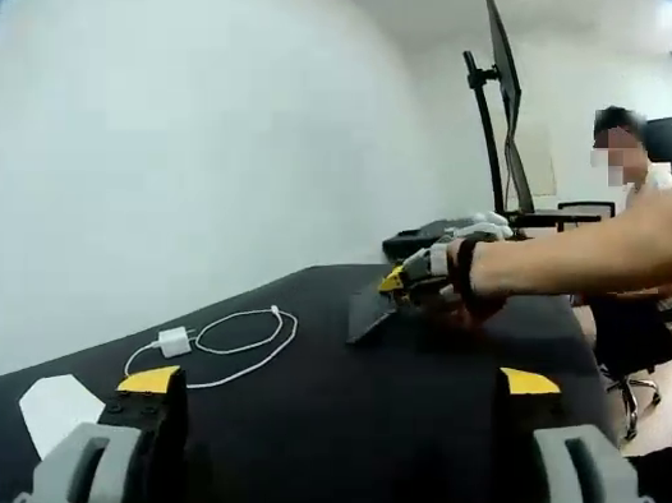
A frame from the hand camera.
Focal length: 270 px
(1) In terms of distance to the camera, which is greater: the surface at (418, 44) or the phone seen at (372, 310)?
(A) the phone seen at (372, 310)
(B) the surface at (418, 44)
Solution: B
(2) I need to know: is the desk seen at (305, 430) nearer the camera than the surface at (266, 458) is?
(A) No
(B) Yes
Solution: A
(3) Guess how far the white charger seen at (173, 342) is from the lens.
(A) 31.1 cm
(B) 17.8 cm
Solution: A
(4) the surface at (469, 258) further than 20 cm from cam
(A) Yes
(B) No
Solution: A
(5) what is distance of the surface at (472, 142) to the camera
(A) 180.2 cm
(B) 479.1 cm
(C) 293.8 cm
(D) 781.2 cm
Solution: A
